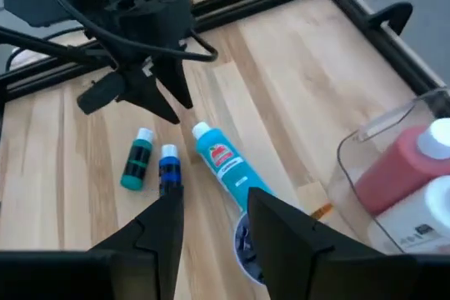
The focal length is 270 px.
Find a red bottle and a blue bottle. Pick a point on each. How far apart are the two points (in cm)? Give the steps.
Red bottle: at (417, 159), depth ≈ 22.8 cm
Blue bottle: at (237, 177), depth ≈ 35.4 cm
Difference in the image plane ≈ 13.5 cm
Depth difference = 35.4 − 22.8 = 12.6 cm
Total distance = √(difference in the image plane² + depth difference²) = √(13.5² + 12.6²) = 18.5 cm
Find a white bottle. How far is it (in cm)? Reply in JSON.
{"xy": [419, 221], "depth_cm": 22.9}
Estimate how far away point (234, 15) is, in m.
0.556
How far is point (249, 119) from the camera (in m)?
0.448
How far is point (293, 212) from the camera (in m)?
0.080
